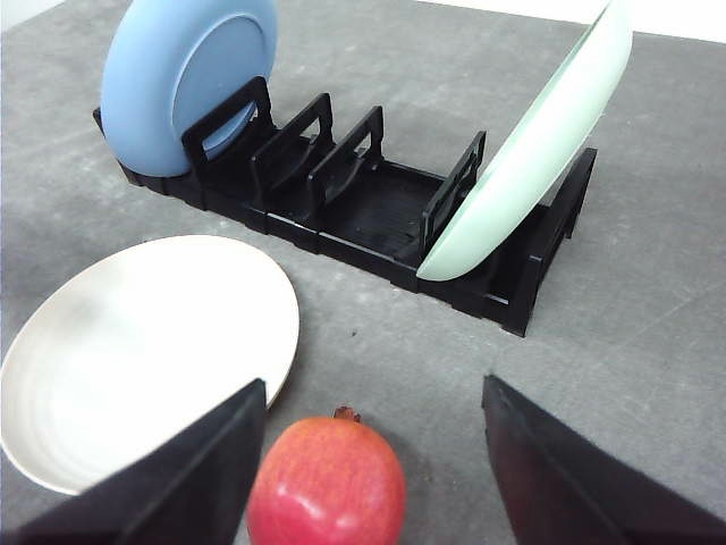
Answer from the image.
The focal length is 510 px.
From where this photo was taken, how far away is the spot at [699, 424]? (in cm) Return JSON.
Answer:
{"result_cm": 30.7}
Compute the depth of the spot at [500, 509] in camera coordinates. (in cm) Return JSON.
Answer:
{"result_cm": 28.6}
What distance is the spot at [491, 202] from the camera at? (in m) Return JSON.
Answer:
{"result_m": 0.251}
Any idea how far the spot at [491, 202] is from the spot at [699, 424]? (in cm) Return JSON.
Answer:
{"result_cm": 19.3}
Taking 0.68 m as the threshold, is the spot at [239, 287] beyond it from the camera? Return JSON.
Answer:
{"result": false}
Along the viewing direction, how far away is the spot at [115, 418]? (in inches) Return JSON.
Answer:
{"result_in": 13.4}
